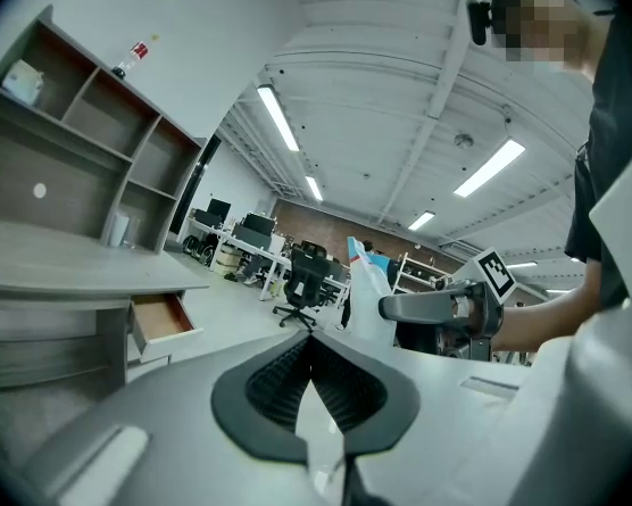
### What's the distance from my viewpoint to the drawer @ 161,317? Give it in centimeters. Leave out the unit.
45.7

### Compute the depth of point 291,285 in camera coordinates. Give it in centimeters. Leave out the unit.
216.9

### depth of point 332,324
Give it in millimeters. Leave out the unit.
2783

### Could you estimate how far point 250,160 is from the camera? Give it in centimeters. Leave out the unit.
390.4

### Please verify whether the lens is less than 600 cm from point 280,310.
Yes

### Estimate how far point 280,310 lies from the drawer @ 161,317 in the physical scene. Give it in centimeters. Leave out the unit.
222.7

